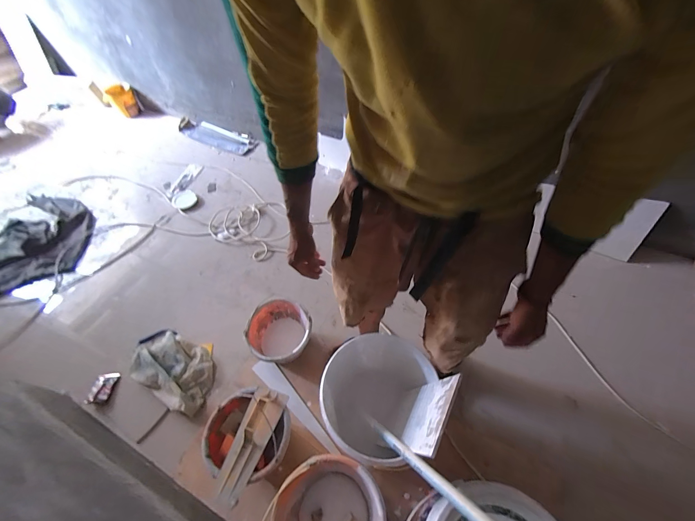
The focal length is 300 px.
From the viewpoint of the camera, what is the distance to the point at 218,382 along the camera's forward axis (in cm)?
113.9

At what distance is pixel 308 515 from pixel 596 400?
1.033m

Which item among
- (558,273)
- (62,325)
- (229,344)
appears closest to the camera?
(558,273)

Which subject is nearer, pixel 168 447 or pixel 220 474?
pixel 220 474

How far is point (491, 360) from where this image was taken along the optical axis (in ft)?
3.705

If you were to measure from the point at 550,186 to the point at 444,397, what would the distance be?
0.472 meters

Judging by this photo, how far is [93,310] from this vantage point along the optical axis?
1.362 metres

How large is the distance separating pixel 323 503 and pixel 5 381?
1.204 meters

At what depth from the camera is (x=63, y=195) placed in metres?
1.816

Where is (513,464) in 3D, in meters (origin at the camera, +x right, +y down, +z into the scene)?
(0.532, 0.652, 0.950)

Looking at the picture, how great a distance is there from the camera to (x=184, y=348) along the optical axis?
3.855 feet

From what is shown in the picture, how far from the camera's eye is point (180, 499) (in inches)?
33.47

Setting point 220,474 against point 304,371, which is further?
point 304,371

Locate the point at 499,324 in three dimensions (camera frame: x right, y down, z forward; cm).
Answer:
(32.1, 13.5, 62.6)

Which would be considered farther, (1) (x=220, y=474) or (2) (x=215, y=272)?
(2) (x=215, y=272)

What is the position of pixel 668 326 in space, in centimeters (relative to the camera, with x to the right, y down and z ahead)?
(140.2, 28.6, 129.3)

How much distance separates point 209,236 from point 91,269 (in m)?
0.660

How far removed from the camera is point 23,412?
0.824 m

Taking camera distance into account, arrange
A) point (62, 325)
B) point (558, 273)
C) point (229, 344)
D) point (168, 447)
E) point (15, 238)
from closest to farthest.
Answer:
1. point (558, 273)
2. point (168, 447)
3. point (229, 344)
4. point (62, 325)
5. point (15, 238)

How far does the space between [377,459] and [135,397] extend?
106.6 cm

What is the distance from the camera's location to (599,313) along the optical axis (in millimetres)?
1546

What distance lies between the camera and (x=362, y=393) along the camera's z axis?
1115 millimetres

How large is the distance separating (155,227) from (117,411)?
911 mm
